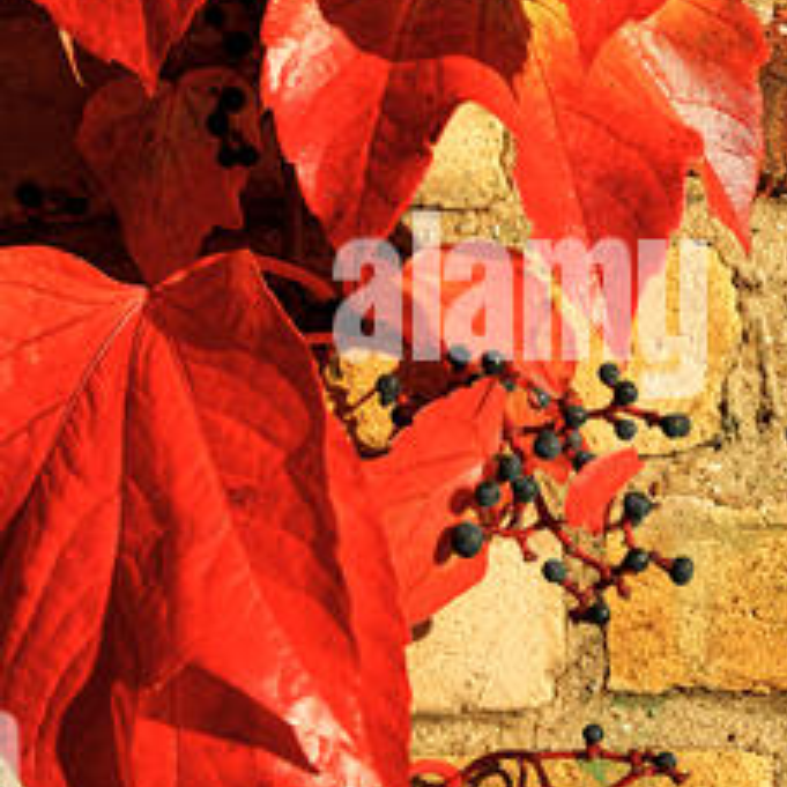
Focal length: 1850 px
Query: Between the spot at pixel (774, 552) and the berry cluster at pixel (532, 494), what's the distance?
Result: about 124 millimetres
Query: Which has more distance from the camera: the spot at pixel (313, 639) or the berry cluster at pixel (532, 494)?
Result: the berry cluster at pixel (532, 494)
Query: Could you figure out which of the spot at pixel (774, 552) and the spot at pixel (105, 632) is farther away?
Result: the spot at pixel (774, 552)
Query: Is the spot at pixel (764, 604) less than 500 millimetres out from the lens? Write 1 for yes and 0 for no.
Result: 0
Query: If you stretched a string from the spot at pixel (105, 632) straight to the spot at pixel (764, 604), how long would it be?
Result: about 253 millimetres
